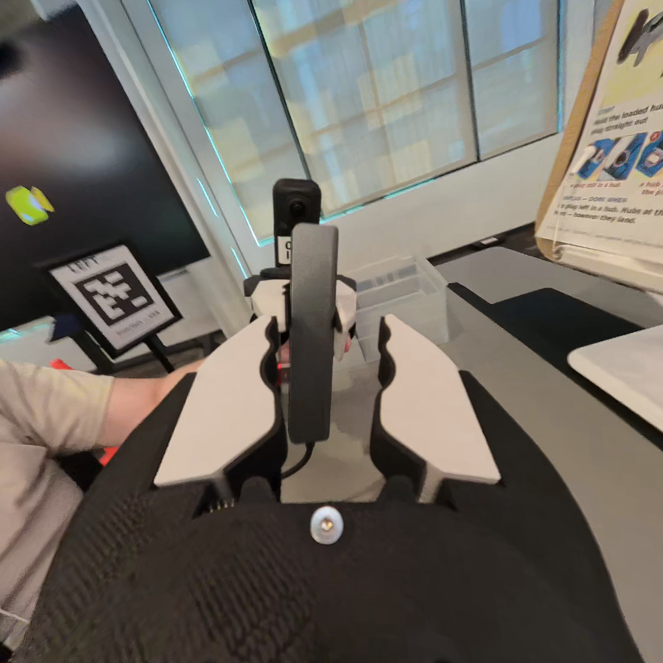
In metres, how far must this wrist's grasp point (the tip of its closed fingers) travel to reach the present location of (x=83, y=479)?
0.645

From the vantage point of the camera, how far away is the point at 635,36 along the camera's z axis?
21.5 cm

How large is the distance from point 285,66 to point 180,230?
193.6 cm

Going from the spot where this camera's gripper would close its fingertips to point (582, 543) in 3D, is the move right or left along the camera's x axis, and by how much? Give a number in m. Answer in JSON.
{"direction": "right", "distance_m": 0.047}

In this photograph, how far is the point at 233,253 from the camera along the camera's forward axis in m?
2.624

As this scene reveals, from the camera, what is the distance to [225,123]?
2.404 m

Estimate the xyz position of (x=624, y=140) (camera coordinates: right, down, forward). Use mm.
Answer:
(234, -153, 222)

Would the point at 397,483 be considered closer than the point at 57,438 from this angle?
Yes

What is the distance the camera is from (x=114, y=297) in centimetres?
85.1

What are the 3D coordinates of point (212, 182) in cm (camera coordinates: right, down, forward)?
(-108.9, -137.1, 255.4)

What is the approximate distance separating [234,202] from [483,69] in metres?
2.405

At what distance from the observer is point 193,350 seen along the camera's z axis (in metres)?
3.020

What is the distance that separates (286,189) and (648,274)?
27.7 cm

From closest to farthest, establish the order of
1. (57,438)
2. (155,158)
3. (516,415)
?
(516,415), (57,438), (155,158)

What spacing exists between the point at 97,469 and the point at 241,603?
75.8 centimetres

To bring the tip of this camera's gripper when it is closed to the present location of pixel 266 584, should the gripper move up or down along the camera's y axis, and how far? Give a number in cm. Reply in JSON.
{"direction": "down", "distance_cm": 4.6}

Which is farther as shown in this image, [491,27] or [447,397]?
[491,27]

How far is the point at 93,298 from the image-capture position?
81.1cm

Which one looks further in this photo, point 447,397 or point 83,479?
point 83,479

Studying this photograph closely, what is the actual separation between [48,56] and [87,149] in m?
0.300

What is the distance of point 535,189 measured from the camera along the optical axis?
8.747ft

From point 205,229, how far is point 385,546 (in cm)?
277.0

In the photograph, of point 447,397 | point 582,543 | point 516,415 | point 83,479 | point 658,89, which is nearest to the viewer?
point 582,543

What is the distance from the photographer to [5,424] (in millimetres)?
332

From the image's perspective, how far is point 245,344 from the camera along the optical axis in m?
0.106

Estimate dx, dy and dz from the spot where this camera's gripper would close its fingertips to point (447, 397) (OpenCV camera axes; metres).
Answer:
(0.035, 0.026, -0.063)

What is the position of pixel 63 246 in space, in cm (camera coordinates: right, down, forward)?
(-131.0, -41.8, 136.1)
